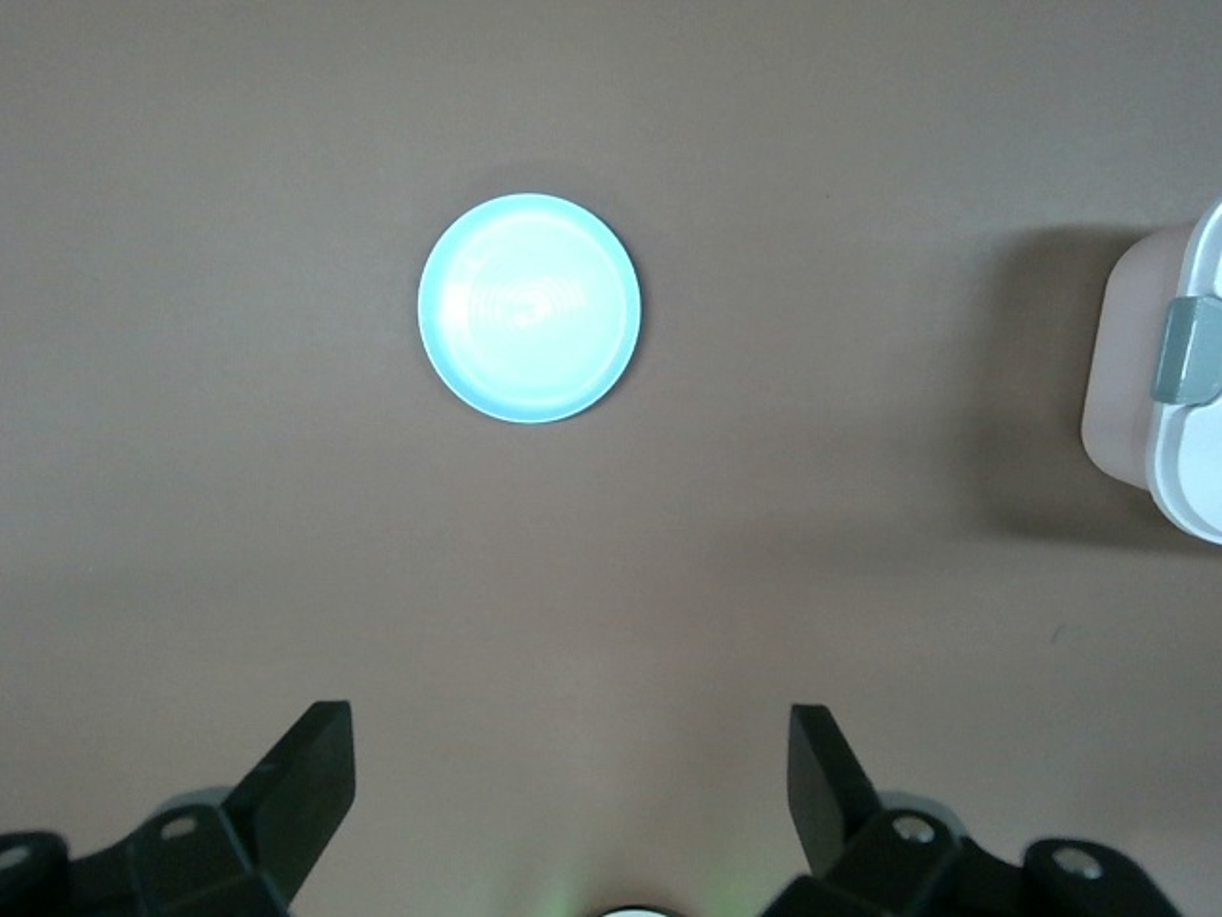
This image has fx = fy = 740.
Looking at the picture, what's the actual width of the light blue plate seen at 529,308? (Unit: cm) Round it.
roughly 19 cm
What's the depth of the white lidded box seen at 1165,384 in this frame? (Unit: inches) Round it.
I'd estimate 18 in.
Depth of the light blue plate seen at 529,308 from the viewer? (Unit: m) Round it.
Close to 0.62 m.
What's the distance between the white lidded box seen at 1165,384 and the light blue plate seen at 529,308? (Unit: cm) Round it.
Roughly 45 cm in a straight line.
